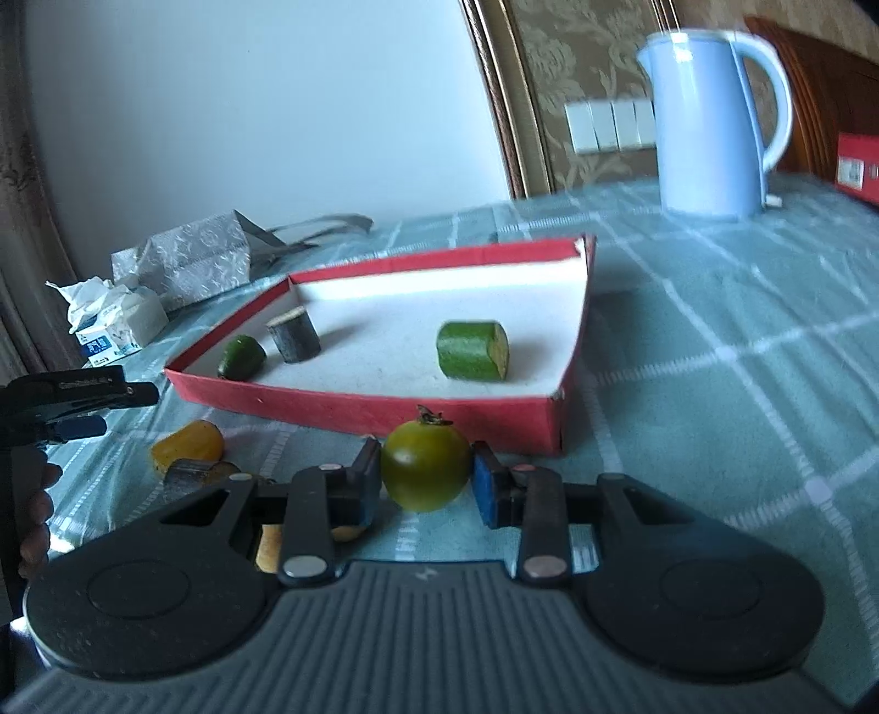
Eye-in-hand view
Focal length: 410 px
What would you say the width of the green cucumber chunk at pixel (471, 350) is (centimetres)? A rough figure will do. 4 centimeters.
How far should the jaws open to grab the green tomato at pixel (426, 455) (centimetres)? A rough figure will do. 3 centimeters.
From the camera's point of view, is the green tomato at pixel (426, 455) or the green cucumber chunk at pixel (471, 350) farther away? The green cucumber chunk.
